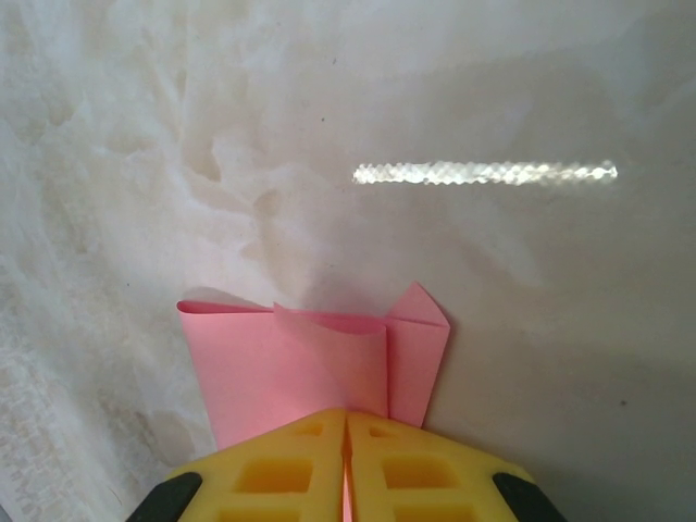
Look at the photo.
(1) Measure how far pixel (x=37, y=247) and pixel (x=511, y=28) are from each other. In centimeters, please. Answer in JSON.
Solution: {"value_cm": 19.9}
(2) How far away does pixel (x=511, y=28) sit from the point where this was shot? In centimeters, please. Answer in JSON.
Solution: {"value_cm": 5.3}
(3) Which is further off, pixel (x=199, y=450) or pixel (x=247, y=82)? Answer in JSON.
Solution: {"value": "pixel (x=199, y=450)"}
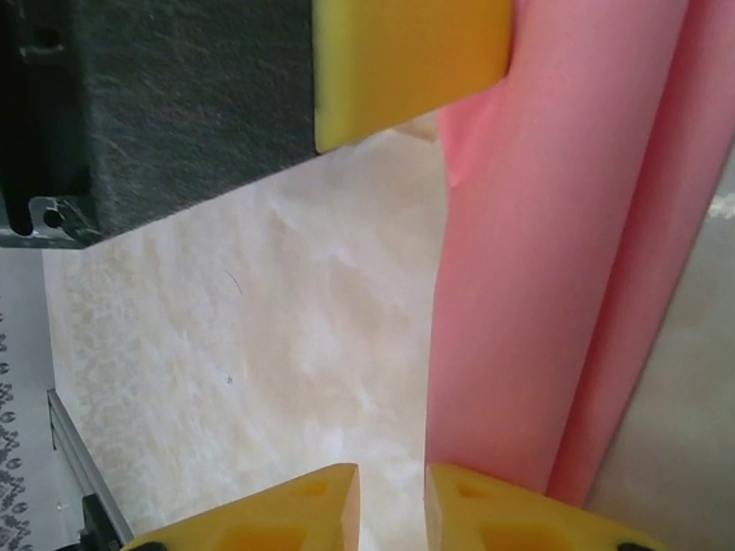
(4) Measure how far pixel (x=551, y=71) and pixel (x=415, y=374) are from each other. In centimeters, please. Answer in JSON.
Solution: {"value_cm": 7.0}
(5) How far away does pixel (x=374, y=40) sit from the point where this was shot? In centimeters, please. Answer in JSON.
Solution: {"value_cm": 5.8}
(6) Which is further off, pixel (x=551, y=71) or pixel (x=414, y=412)? Answer in JSON.
Solution: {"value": "pixel (x=414, y=412)"}
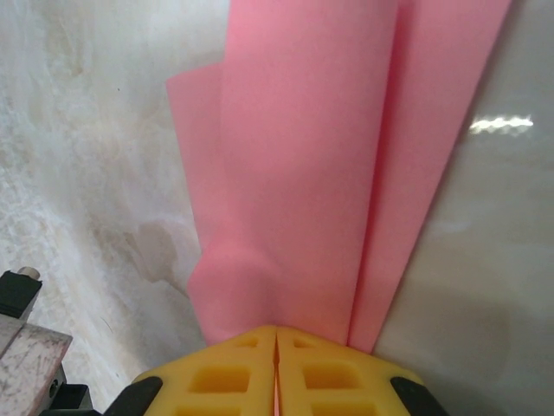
(7) Measure how far pixel (x=61, y=81) and pixel (x=507, y=284) are from each other. In centimeters, please. Answer in JSON.
Solution: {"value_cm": 16.8}
(8) How far away does pixel (x=102, y=366) sit from the point where this was shot? In centimeters, please. Answer in JSON.
Solution: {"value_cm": 22.6}
(9) Which is further off, pixel (x=319, y=305) or pixel (x=107, y=85)? Answer in JSON.
Solution: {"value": "pixel (x=107, y=85)"}
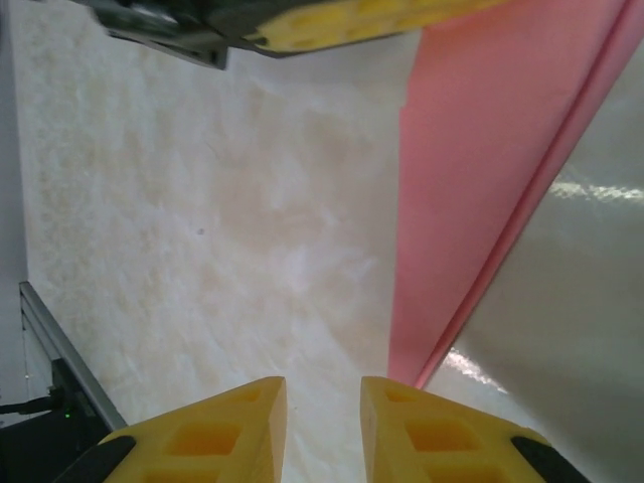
(10) Measure how far pixel (x=183, y=100) and pixel (x=394, y=38) are from each other. In centimeters, please. Answer in JSON.
Solution: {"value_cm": 12.0}
(11) How far away does pixel (x=98, y=275) sit from the point where this was shot? In centimeters, please. Answer in JSON.
Solution: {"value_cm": 30.5}
(12) Which is further off, pixel (x=394, y=38) or pixel (x=570, y=253)? Answer in JSON.
Solution: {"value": "pixel (x=394, y=38)"}
